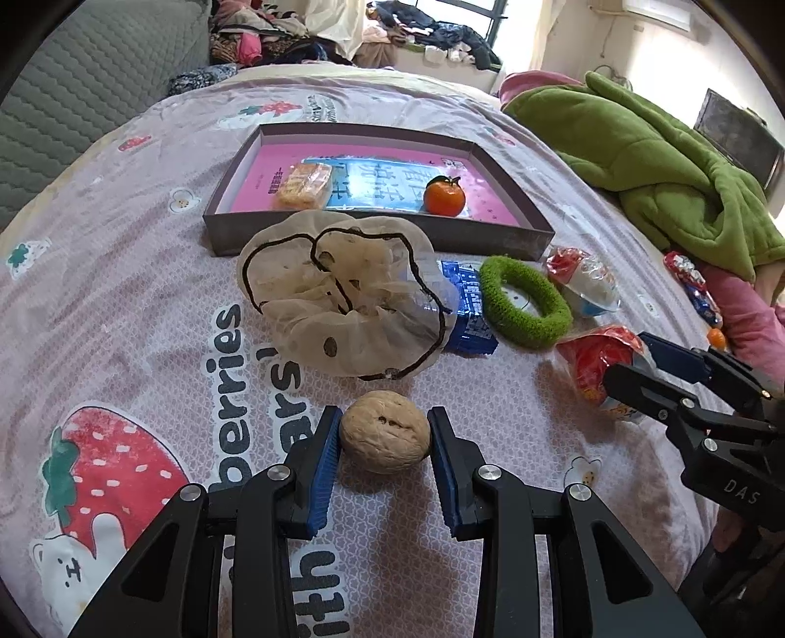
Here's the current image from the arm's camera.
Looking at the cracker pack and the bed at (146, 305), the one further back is the cracker pack.
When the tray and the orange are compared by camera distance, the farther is the orange.
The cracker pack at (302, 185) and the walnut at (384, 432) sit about 8 inches from each other.
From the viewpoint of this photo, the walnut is 4 inches away.
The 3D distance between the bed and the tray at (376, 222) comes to 6 inches.
